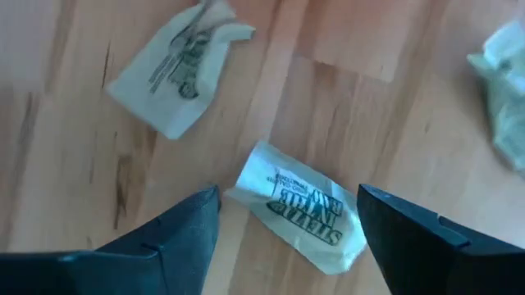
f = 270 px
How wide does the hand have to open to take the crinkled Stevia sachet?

around 0.030 m

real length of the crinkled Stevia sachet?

around 0.059 m

